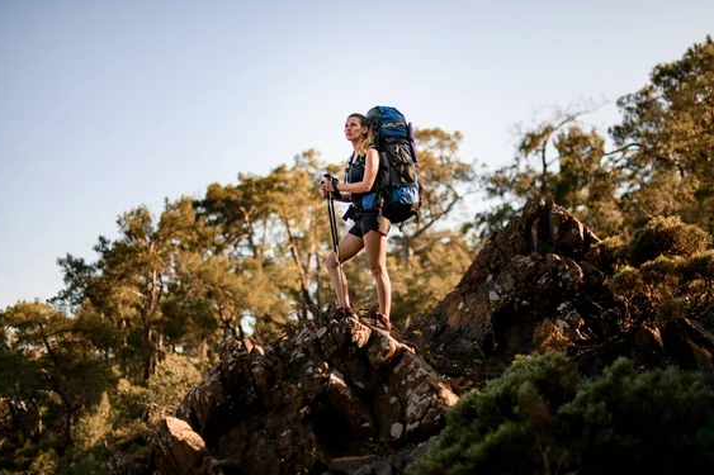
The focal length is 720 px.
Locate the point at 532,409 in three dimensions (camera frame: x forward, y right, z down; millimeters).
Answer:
(5822, 1423, 1402)

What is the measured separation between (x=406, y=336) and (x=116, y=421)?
77.2 ft

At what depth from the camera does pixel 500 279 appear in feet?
32.7

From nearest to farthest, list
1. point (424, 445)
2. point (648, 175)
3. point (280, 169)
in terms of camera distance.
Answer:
point (424, 445), point (648, 175), point (280, 169)

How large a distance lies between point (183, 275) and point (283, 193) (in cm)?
738

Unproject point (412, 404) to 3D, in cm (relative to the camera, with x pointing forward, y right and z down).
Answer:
(789, 61, 184)

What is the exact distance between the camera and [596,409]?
5618 mm

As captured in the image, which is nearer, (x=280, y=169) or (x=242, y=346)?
(x=242, y=346)

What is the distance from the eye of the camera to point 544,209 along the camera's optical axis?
34.0ft

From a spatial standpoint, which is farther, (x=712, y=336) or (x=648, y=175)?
(x=648, y=175)

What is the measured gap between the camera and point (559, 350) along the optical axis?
27.4 feet

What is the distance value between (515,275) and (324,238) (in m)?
31.6

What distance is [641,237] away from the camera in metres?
9.28

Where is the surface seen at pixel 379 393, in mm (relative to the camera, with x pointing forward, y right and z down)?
(8409, 267, 1828)

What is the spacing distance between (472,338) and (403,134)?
3.04 metres

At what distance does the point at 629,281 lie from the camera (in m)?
8.59

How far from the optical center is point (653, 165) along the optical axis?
87.2ft

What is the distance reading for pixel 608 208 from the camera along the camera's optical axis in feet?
79.4

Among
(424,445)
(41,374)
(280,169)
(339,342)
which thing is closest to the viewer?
(424,445)

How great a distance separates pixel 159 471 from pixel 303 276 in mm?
30320

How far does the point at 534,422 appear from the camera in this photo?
19.0 ft

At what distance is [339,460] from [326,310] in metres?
2.18

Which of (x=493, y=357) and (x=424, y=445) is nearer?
(x=424, y=445)
